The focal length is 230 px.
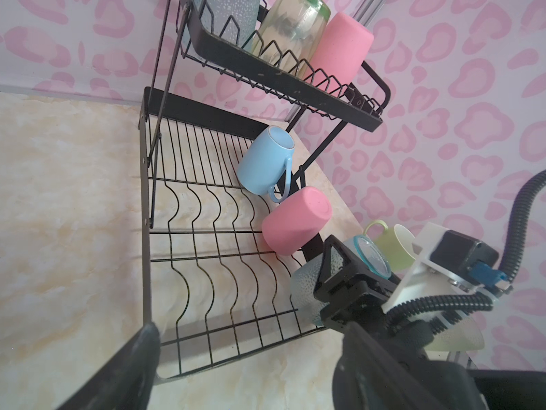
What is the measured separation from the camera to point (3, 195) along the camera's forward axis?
238 millimetres

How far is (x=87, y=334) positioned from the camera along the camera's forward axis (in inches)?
8.71

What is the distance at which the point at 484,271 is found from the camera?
0.638 feet

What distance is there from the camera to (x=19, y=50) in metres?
0.304

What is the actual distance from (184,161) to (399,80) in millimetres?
569

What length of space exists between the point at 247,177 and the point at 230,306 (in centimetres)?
21.7

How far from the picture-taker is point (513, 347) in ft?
1.826

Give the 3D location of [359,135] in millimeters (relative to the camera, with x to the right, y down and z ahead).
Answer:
(249, -192, 702)

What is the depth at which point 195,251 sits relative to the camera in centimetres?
31.7

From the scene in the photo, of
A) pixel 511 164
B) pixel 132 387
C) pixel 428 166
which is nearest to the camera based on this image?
pixel 132 387

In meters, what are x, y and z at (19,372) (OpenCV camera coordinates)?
(-0.227, 0.141, 0.182)

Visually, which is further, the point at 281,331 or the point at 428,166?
the point at 428,166

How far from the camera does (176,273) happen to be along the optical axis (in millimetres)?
290

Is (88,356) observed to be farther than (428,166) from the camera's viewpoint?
No

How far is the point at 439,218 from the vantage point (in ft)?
1.989

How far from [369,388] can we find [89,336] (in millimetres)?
275

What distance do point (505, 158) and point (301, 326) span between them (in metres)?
0.526
